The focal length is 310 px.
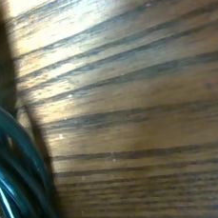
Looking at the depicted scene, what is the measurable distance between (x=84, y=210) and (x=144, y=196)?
0.021 meters

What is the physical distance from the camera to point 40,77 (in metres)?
0.085

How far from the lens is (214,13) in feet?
0.223

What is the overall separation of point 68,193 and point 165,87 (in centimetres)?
4.5

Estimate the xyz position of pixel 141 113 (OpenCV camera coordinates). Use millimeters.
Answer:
(7, 1, 79)

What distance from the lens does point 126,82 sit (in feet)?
0.257

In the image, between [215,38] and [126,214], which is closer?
[215,38]

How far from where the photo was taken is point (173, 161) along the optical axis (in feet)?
0.265

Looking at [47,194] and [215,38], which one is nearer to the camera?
[215,38]

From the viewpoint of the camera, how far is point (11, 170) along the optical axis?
8.4cm

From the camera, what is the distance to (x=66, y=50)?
8.0 cm

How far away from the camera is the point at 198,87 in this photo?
73mm

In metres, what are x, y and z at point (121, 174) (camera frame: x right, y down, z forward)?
(0.003, 0.018, 0.087)

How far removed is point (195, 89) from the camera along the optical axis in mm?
74

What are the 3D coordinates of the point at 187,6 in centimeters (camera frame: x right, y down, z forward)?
(1.5, -2.1, 6.9)

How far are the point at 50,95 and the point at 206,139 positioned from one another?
41mm

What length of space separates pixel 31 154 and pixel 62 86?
2.2 cm

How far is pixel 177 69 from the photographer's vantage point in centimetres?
7.4

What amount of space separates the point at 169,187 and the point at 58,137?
0.033 metres

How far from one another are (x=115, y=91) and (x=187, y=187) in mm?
30
